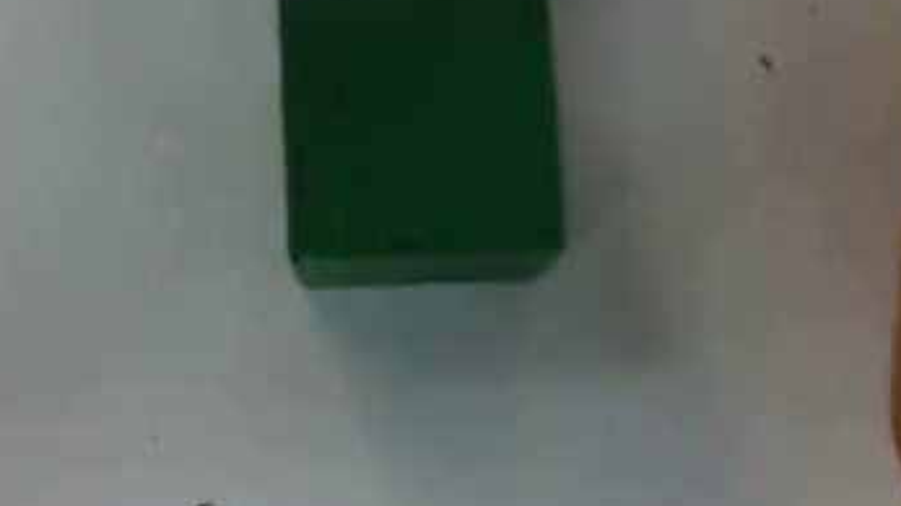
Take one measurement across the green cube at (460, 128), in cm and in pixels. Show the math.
Actual size: about 4.8 cm
Edge pixels: (285, 136), (560, 125)
Size in the image = sqrt((560 - 285)^2 + (136 - 125)^2) = 275 px
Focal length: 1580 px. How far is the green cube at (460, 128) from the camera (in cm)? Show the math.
Depth = focal length * actual size / size in the image = 1580 * 4.8 / 275 = 27.6 cm
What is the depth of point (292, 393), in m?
0.317
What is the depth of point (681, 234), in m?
0.318
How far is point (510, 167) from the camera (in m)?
0.274
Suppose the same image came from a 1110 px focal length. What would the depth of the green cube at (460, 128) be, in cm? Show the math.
Depth = focal length * actual size / size in the image = 1110 * 4.8 / 275 = 19.4 cm
